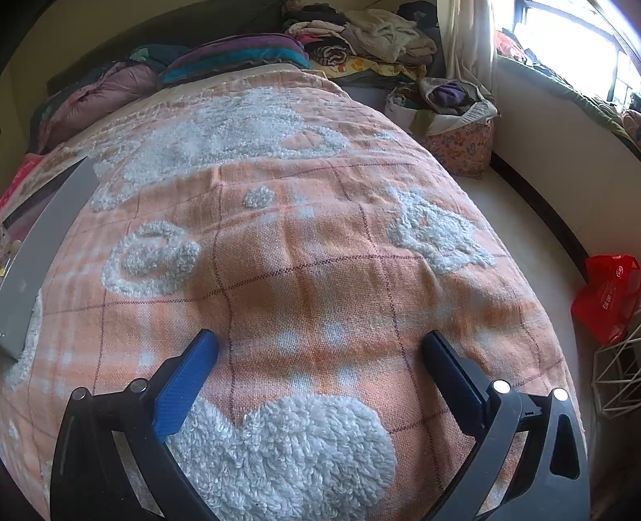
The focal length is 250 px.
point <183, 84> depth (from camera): 68 cm.
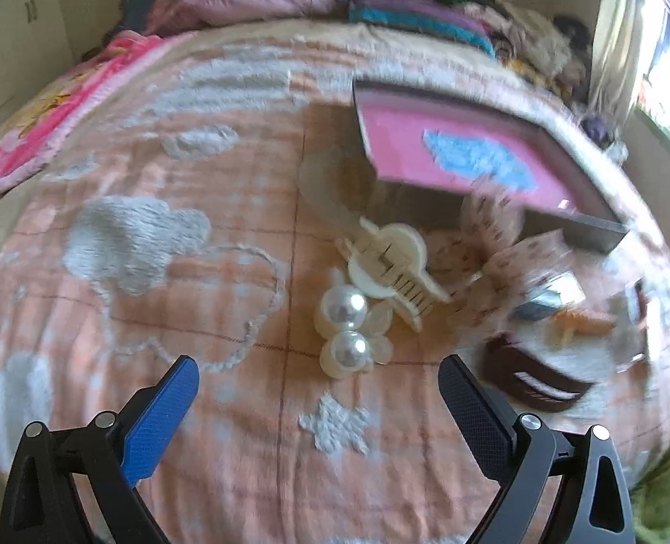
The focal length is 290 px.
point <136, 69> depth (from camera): 46 cm.
